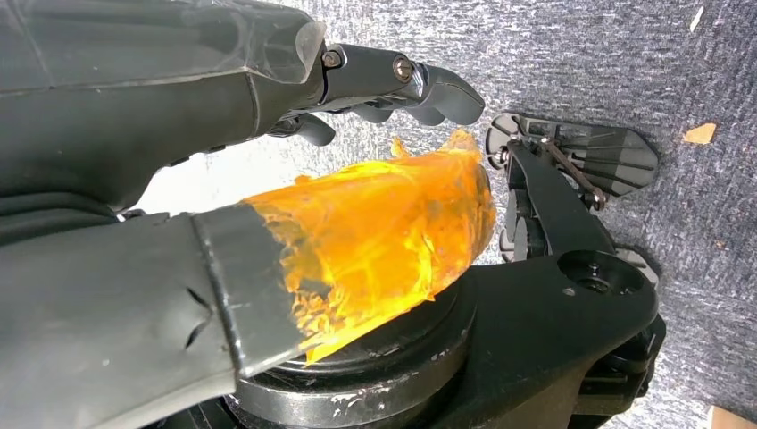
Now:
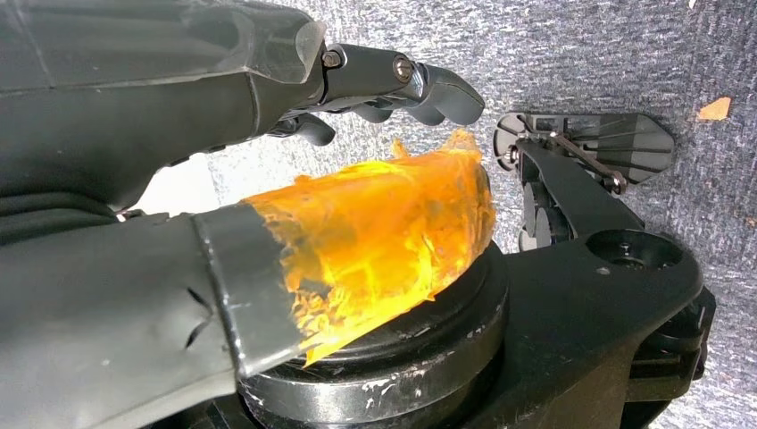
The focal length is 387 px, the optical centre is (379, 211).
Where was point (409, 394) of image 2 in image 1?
[373, 407]
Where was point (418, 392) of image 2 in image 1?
[381, 406]
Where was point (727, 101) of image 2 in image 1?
[712, 127]
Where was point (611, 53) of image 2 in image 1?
[609, 65]
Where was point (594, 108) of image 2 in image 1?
[587, 118]
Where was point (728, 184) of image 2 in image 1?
[703, 206]
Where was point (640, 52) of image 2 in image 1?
[638, 68]
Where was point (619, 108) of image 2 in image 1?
[610, 121]
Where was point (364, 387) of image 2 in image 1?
[333, 399]
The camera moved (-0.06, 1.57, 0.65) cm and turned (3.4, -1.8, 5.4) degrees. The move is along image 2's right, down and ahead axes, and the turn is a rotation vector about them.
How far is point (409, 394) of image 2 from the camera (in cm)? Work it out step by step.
In image 1: (373, 407)
Lens distortion: small
Without the rotation = (373, 407) rotated by (-3.4, 1.8, -5.4) degrees = (405, 436)
Disparity in y = 436 - 394 = 42 px
Pixels from centre = 436 - 211 = 225 px
Depth = (focal length × move down - pixels from centre × move ahead) / disparity = (387 × 1.57 - 225 × 0.65) / 42 = (607.59 - 146.25) / 42 = 461.34 / 42 = 11.0 cm
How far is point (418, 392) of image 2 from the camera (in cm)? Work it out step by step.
In image 1: (381, 406)
Lens distortion: small
Without the rotation = (381, 406) rotated by (-3.4, 1.8, -5.4) degrees = (413, 434)
Disparity in y = 434 - 392 = 42 px
Pixels from centre = 434 - 211 = 223 px
Depth = (focal length × move down - pixels from centre × move ahead) / disparity = (387 × 1.57 - 223 × 0.65) / 42 = (607.59 - 144.95) / 42 = 462.64 / 42 = 11.0 cm
